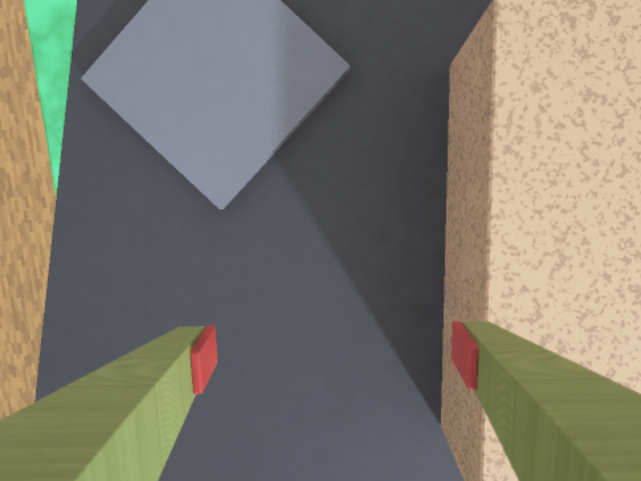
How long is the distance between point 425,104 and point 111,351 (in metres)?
0.188

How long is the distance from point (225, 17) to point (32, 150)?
112.7 cm

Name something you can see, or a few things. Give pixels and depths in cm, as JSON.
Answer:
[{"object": "tile", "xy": [216, 81], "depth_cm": 22.7}]

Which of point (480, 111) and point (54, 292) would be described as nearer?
point (480, 111)

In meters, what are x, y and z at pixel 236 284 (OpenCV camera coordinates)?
(-0.040, 0.021, 0.237)

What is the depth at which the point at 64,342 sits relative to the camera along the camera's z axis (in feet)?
0.799

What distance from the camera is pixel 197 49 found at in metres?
0.226

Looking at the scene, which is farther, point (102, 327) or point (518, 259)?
point (102, 327)

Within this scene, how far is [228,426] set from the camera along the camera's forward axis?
240 mm

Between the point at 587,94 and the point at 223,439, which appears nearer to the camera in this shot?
the point at 587,94

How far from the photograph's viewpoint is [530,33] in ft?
0.508

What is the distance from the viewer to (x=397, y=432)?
0.236m

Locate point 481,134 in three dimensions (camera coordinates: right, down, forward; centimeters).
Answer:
(5.4, -3.6, 16.9)

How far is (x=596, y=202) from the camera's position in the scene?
0.156 meters

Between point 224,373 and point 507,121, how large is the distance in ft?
0.546

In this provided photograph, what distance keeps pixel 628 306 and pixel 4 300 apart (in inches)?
52.22

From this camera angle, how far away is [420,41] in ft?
0.744

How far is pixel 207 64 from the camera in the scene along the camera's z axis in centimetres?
22.6
